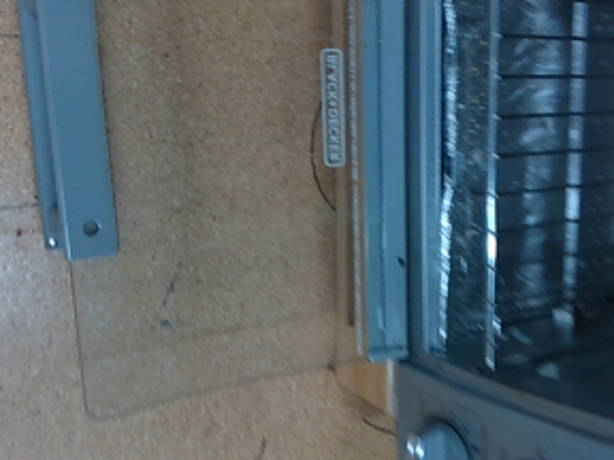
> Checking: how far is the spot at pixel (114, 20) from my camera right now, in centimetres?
about 34.6 centimetres
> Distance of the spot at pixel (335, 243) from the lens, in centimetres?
about 42.7 centimetres
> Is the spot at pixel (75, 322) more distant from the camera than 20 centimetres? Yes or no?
yes
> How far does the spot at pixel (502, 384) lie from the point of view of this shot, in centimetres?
about 31.6 centimetres
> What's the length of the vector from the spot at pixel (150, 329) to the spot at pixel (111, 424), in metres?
about 0.059 metres
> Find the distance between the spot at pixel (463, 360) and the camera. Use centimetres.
about 34.5 centimetres
